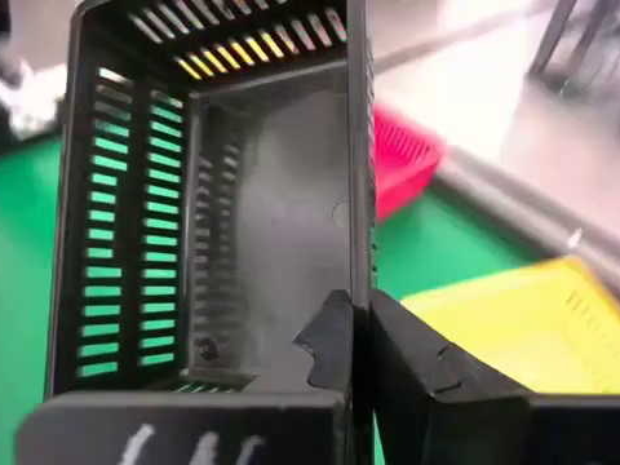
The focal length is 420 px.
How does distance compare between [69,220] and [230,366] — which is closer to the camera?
[69,220]

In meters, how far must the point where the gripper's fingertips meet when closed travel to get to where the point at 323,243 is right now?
0.057

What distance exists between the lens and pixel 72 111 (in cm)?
15.1

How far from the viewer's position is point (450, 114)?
2038 millimetres

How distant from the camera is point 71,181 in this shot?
14.6cm

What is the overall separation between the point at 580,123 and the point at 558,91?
12.59 inches

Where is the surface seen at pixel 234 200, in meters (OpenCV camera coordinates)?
(-0.032, -0.013, 0.179)

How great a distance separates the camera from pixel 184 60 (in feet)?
0.586

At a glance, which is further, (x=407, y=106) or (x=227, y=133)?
(x=407, y=106)

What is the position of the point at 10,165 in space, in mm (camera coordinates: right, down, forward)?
(-337, -75, 472)

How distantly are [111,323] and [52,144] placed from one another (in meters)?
0.445

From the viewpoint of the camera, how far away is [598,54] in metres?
2.325

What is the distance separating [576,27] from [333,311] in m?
2.957

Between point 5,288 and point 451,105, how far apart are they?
6.907 feet

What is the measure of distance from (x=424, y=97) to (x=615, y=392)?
2053 mm

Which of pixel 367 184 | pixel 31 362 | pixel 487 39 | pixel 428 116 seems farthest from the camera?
pixel 487 39

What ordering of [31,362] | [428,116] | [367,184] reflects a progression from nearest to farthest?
[367,184], [31,362], [428,116]

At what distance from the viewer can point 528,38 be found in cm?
262.8

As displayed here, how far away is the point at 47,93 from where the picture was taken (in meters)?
0.531

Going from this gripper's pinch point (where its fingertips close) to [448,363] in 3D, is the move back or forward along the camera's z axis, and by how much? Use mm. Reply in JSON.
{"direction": "back", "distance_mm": 43}

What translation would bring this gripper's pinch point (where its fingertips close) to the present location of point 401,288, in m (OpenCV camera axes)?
(0.068, 0.030, 0.256)

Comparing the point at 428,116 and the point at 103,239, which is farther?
the point at 428,116

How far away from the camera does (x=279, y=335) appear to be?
0.165 m

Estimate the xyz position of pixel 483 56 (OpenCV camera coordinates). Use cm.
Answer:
(103.3, -104.8, 246.4)

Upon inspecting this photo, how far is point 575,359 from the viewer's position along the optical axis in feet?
1.011

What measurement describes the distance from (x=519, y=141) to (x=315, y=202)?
2.030 meters

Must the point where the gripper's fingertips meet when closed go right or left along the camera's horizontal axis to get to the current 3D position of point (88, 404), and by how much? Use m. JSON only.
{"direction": "left", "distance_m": 0.030}
